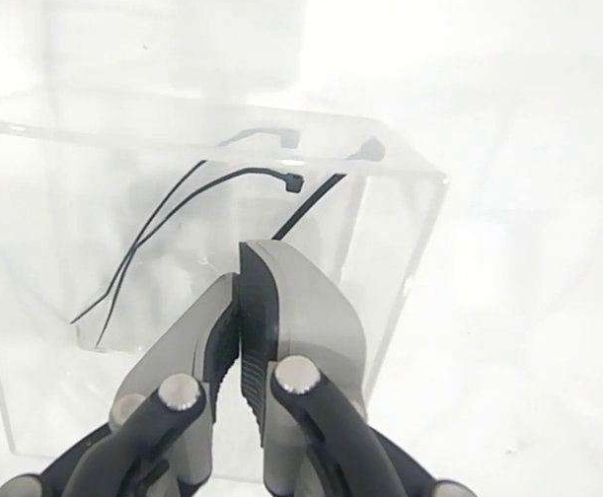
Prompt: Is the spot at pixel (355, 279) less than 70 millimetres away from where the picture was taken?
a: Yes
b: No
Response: b

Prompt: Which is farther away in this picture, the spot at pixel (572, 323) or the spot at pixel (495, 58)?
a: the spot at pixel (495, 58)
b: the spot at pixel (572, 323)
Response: b

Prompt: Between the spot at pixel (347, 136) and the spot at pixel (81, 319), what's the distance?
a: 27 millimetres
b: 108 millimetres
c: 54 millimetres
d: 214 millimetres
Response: b

